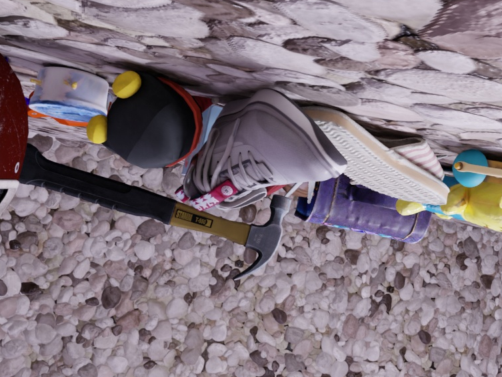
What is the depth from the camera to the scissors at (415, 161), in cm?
87.6
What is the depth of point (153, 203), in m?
0.74
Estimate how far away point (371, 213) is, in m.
1.00
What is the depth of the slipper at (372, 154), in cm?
71.8
